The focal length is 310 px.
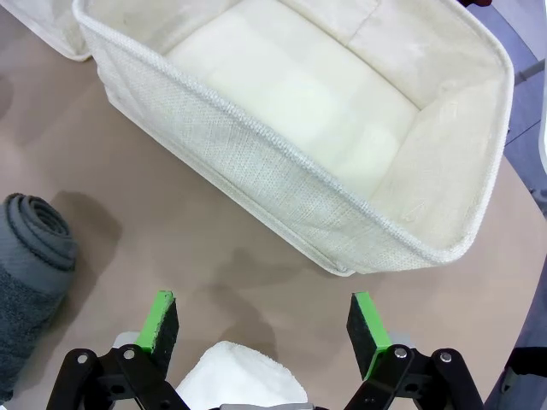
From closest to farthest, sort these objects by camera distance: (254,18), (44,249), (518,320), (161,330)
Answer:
(161,330) < (44,249) < (254,18) < (518,320)

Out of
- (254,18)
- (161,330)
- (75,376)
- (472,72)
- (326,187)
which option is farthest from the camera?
(254,18)

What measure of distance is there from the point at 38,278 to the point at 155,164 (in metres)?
0.129

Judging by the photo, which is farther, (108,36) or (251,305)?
(251,305)

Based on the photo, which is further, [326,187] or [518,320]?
[518,320]

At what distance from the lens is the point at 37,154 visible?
8.53 inches

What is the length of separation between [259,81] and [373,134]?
118mm

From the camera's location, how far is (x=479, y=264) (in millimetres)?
297

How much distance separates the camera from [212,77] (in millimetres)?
255

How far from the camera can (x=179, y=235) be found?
237 millimetres

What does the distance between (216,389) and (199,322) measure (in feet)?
0.239

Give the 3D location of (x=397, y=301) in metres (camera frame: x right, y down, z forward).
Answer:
(0.115, 0.084, 0.269)

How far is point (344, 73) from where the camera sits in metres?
0.285

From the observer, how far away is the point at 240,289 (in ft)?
0.794

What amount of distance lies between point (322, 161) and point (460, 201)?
0.132 metres

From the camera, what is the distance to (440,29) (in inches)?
8.54

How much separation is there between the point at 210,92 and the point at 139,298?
174 millimetres

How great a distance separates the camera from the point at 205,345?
0.758 feet

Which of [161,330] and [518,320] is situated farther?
[518,320]

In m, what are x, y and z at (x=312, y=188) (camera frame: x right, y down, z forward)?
(0.018, -0.011, 0.145)

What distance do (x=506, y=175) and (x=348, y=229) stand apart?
1.039ft

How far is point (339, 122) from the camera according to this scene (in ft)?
0.904

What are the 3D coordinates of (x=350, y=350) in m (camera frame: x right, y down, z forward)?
(0.068, 0.125, 0.255)
